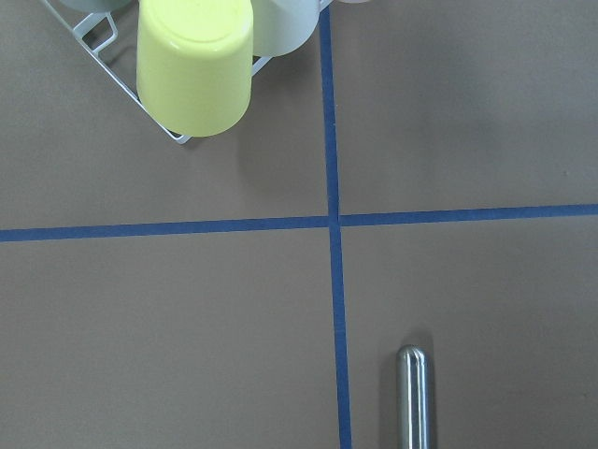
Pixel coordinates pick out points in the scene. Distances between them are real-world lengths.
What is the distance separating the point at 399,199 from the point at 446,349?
0.435 feet

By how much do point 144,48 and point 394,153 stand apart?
0.727 feet

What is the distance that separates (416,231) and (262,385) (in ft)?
0.603

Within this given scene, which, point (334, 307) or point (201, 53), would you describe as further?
point (334, 307)

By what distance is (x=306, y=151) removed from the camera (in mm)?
375

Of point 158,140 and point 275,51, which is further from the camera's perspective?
point 158,140

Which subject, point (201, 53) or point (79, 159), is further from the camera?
point (79, 159)

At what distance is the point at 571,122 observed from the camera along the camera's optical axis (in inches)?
15.01

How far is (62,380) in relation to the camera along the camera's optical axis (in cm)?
35.9

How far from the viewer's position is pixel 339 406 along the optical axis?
14.28 inches

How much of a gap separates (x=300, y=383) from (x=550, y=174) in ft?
0.923

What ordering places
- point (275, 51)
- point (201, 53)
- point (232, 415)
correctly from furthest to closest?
point (232, 415) > point (275, 51) > point (201, 53)

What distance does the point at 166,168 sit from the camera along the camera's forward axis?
371 millimetres

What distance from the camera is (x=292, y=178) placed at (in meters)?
0.373

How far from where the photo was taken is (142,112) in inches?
14.69

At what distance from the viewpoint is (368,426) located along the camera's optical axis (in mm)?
362

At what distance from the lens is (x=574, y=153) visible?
0.380 metres

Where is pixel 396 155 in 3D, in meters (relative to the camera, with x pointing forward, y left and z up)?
(0.376, -0.084, 0.062)

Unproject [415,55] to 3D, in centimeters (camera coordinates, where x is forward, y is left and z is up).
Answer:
(38.2, -10.2, 15.1)

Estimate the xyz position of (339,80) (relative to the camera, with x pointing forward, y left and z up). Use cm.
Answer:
(37.9, -3.5, 12.7)

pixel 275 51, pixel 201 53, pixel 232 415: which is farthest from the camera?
pixel 232 415

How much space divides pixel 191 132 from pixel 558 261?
32.0cm

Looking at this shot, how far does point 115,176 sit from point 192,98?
0.505ft
